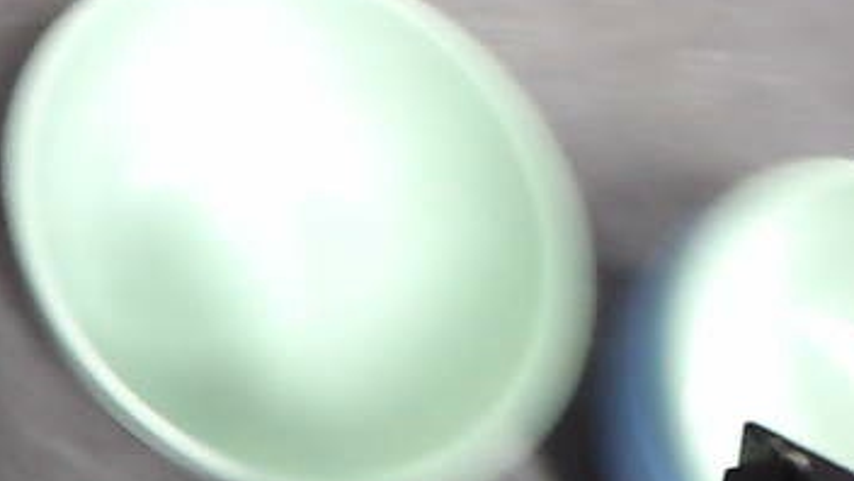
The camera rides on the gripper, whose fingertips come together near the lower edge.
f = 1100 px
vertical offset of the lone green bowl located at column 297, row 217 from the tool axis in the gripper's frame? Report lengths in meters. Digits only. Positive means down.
0.030

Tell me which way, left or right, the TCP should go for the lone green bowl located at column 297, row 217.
left

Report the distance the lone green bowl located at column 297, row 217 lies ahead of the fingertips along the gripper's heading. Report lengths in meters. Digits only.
0.178

